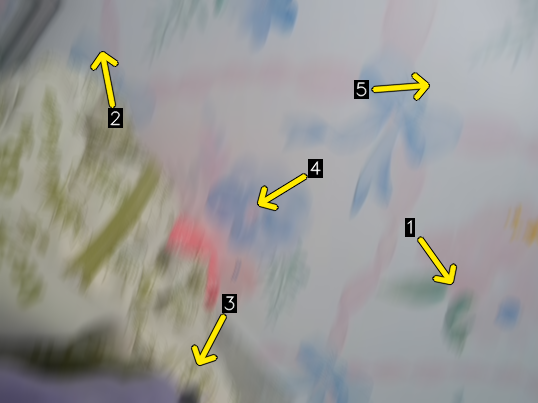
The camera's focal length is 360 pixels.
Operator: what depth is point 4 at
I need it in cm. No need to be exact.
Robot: Around 54 centimetres.
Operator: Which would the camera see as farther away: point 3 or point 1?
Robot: The more distant is point 1.
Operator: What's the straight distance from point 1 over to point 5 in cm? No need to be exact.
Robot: Just about 26 centimetres.
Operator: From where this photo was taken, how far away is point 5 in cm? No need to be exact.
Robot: The camera is 49 centimetres from point 5.
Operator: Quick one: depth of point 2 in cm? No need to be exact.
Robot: Estimated at 45 centimetres.
